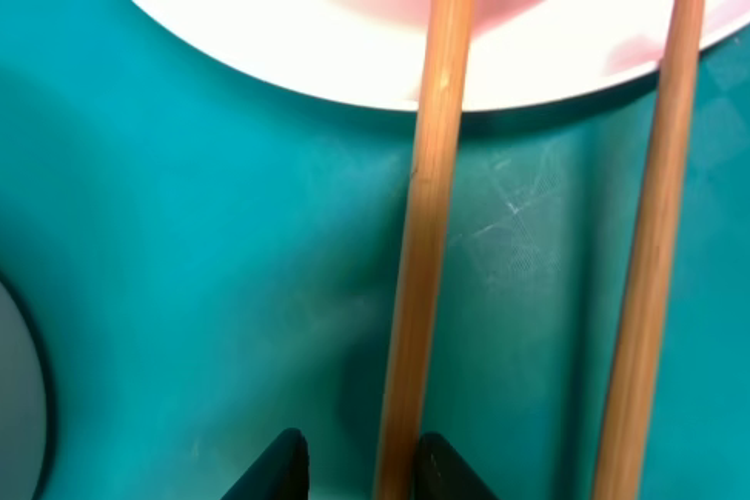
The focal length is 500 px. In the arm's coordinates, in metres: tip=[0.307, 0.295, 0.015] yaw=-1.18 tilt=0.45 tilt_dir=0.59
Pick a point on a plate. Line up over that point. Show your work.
Plate: pixel (334, 48)
Spot straight below the gripper: (367, 428)
Gap right in the image ≈ -0.007 m
Gap up in the image ≈ 0.084 m
Image right, in the arm's axes = (cos(yaw), sin(yaw)) = (cos(-1.18), sin(-1.18)) = (0.381, -0.925)
Image up, in the arm's axes = (-sin(yaw), cos(yaw)) = (0.925, 0.381)
Move = gap right × image right + gap up × image up = -0.007 × (0.381, -0.925) + 0.084 × (0.925, 0.381) = (0.075, 0.038) m
Target = tip + move = (0.307, 0.295) + (0.075, 0.038) = (0.382, 0.333) m
Distance to move = √(0.075² + 0.038²) = 0.084 m
Lined up already (within 0.02 m)? 0.084 ≥ 0.02, so no
